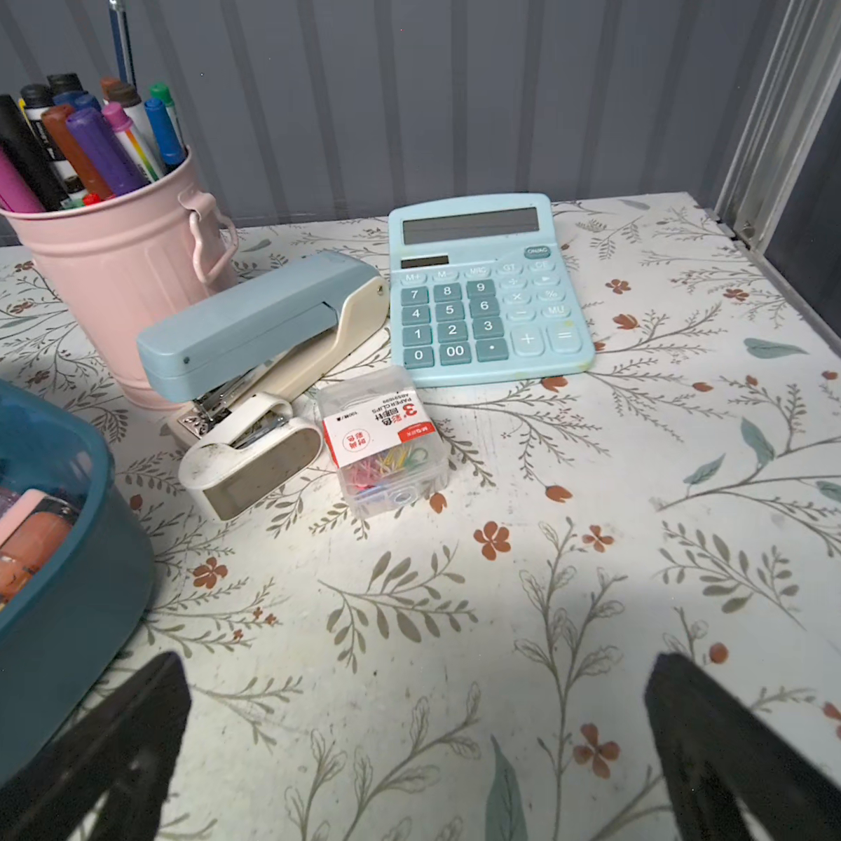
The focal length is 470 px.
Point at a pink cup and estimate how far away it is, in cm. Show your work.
Position in the image: (134, 255)
Edge pixels: (70, 311), (216, 207)
Apparent span = √((216 − 70)² + (311 − 207)²) = 179 px
True span ≈ 9.1 cm
Distance = focal length × true span / apparent span = 470 × 9.1 / 179 = 23.9 cm
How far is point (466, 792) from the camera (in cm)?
15.3
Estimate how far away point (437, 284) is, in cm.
31.3
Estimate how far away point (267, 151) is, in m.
0.41
